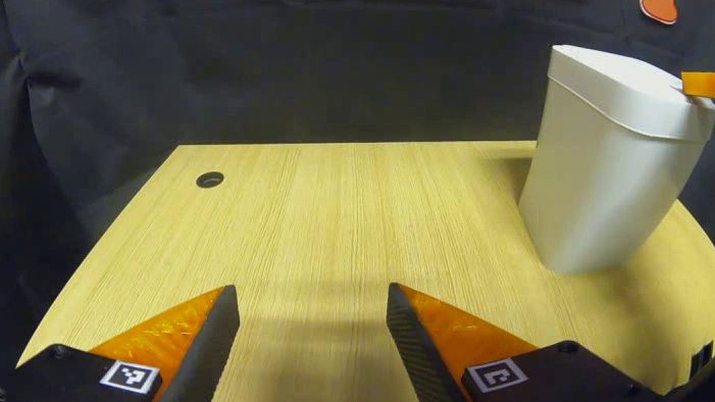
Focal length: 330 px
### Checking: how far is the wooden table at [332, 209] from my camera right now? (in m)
~0.458 meters

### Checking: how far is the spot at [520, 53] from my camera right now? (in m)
~0.467 meters

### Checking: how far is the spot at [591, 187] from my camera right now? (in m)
~0.284 meters

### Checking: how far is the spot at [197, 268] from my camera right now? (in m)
~0.359 meters

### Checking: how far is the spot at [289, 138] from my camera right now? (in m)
~0.587 meters

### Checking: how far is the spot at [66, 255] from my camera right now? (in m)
~0.447 meters

